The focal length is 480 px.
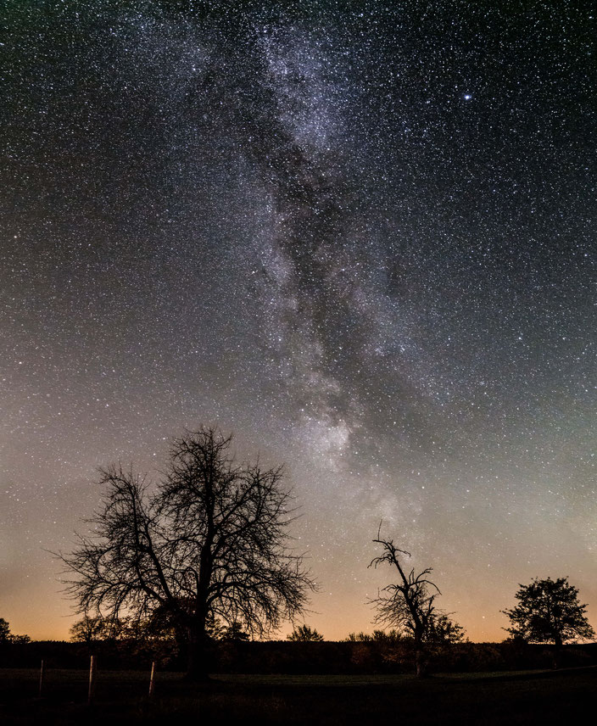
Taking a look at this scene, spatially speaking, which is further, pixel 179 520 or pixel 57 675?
pixel 57 675

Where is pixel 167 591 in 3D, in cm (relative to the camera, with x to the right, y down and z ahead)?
(-448, 781, 1645)

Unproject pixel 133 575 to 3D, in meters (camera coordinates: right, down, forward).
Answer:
(-5.44, 7.00, 15.88)

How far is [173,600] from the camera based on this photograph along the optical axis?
16.4m

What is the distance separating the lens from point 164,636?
56.5ft

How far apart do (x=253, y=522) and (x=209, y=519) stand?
1.68 m

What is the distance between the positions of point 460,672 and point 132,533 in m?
34.9

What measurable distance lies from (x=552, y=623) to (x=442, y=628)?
20574 mm

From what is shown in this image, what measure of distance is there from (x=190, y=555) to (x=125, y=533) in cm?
243

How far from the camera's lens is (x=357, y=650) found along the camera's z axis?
44.7 meters

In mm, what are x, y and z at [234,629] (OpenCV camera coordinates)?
(-2279, 9494, 17141)

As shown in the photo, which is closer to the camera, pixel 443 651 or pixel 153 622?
pixel 153 622

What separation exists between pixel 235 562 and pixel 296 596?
95.6 inches

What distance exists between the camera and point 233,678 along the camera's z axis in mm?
23016

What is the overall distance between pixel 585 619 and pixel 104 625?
143ft

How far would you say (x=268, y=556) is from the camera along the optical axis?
17094mm

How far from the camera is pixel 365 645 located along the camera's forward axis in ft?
155

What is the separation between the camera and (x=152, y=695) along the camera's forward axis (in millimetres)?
12016

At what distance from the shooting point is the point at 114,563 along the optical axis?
51.7 ft

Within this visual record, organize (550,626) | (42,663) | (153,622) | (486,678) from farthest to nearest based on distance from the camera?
1. (550,626)
2. (486,678)
3. (153,622)
4. (42,663)

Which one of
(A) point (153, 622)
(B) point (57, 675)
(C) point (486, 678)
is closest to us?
(A) point (153, 622)

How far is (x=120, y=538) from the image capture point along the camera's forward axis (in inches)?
641

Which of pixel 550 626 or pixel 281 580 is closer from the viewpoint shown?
pixel 281 580
